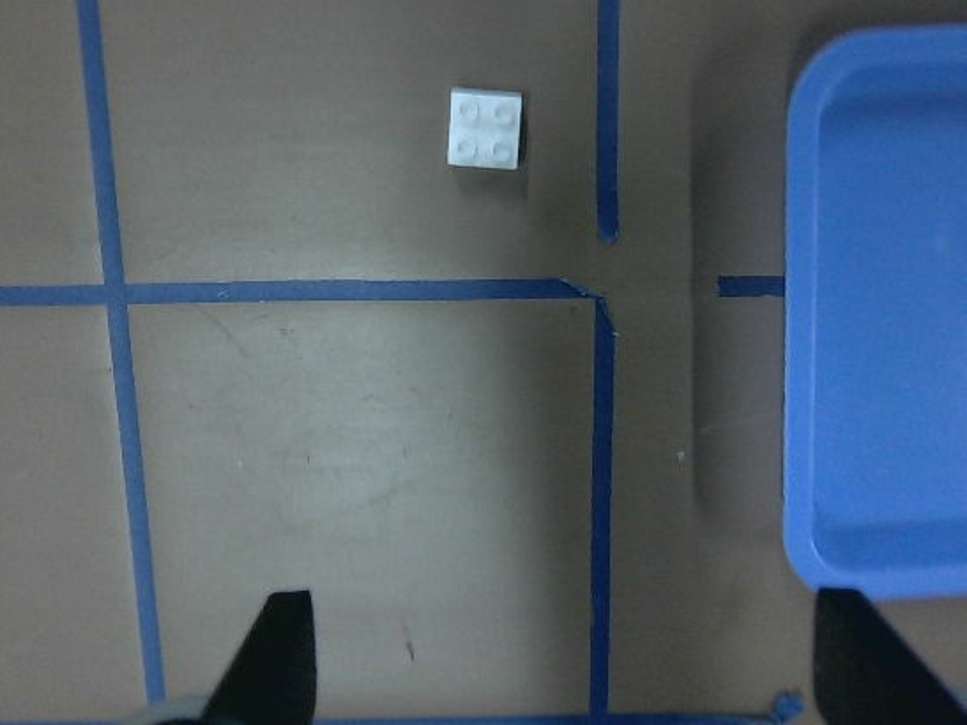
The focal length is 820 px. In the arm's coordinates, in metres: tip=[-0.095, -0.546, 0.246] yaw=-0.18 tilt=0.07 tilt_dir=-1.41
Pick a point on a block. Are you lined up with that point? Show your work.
Block: at (483, 115)
Where the gripper would land: (522, 331)
Offset right in the picture ≈ -0.017 m
Offset up in the picture ≈ 0.105 m
Picture right, in the arm's axes = (cos(yaw), sin(yaw)) = (cos(-0.18), sin(-0.18)) = (0.984, -0.179)
Picture up, in the arm's axes = (-sin(yaw), cos(yaw)) = (0.179, 0.984)
Move = offset right * picture right + offset up * picture up = -0.017 * (0.984, -0.179) + 0.105 * (0.179, 0.984) = (0.002, 0.106) m
Goal = tip + move = (-0.095, -0.546) + (0.002, 0.106) = (-0.093, -0.440) m
Length of the move = sqrt(0.002^2 + 0.106^2) = 0.106 m
Lined up (within 0.02 m)? 0.106 >= 0.02, so no
